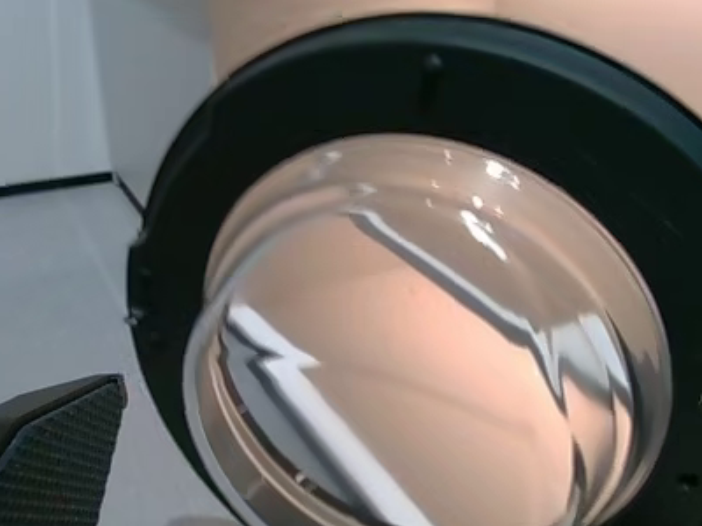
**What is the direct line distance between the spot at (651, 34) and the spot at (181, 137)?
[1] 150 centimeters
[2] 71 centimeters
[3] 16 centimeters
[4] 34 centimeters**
2

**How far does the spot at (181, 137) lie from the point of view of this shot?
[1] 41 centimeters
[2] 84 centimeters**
1

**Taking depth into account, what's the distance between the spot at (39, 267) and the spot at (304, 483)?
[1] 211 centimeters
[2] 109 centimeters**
2

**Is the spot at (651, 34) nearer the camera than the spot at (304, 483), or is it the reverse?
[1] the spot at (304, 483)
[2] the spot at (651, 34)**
1

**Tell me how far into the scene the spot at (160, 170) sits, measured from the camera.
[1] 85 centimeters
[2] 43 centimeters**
2

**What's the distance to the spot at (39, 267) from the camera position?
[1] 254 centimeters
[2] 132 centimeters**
2

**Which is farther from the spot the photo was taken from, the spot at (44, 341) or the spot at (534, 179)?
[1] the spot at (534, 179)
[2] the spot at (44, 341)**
2

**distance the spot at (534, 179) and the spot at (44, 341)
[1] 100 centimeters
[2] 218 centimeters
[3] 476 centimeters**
1

